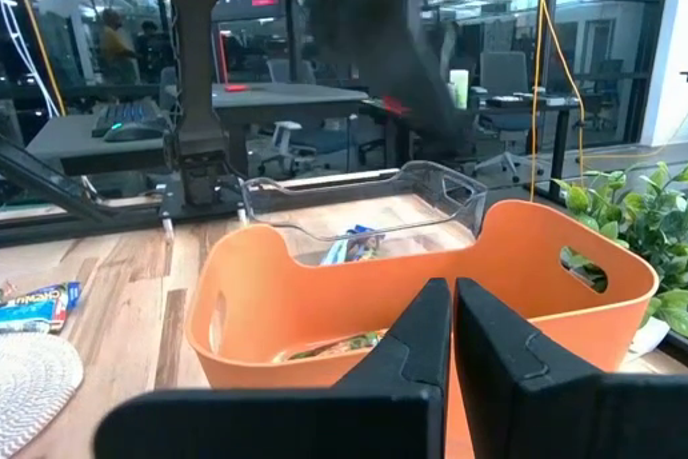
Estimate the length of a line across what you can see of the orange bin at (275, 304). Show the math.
Real size ≈ 27.4 cm
Edge pixels: (192, 305), (658, 280)
Size in pixels = √((658 - 192)² + (305 - 280)²) = 467 px
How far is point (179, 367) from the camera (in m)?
0.36
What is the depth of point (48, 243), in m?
0.63
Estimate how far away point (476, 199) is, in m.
0.67
